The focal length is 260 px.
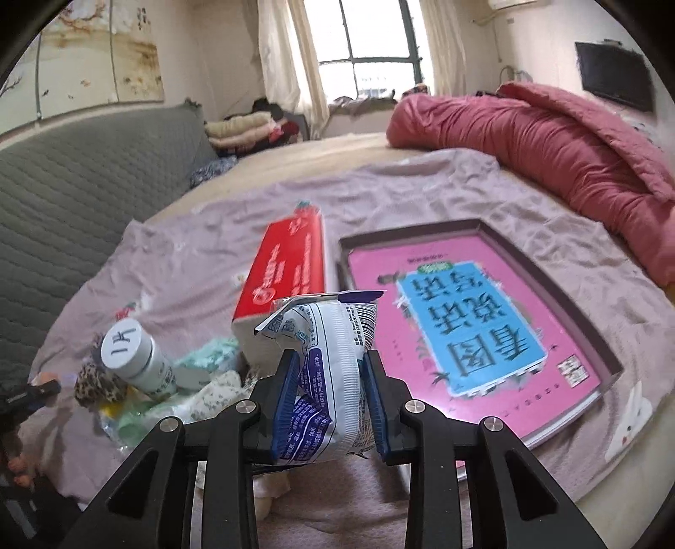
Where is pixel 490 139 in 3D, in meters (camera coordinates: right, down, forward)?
(0.536, -0.509, 0.663)

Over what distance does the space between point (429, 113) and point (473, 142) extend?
0.854ft

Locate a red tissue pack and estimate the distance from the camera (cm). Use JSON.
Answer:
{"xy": [287, 279], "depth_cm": 19.9}

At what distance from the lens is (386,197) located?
513 mm

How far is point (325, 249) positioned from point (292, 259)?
0.112ft

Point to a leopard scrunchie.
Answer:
[99,384]

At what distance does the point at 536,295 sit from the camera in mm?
242

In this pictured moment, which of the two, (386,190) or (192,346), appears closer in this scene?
(192,346)

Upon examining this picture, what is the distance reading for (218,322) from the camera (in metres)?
0.305

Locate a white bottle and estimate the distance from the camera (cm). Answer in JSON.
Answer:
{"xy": [135, 359], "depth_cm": 15.4}

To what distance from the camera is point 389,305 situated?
0.275m

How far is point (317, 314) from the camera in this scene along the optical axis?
11.6 cm

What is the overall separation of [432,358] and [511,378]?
0.077m

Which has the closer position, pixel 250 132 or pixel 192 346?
pixel 192 346

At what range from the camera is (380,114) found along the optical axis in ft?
7.963

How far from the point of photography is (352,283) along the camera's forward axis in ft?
1.001

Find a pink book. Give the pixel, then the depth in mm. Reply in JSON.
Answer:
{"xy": [468, 325], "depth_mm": 233}

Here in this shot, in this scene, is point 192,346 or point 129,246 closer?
point 192,346

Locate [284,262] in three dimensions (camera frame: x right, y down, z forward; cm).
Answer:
(-4.2, -2.3, 22.3)

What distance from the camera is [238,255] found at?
0.434m

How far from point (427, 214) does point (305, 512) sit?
18.53 inches

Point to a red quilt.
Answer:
(569, 156)
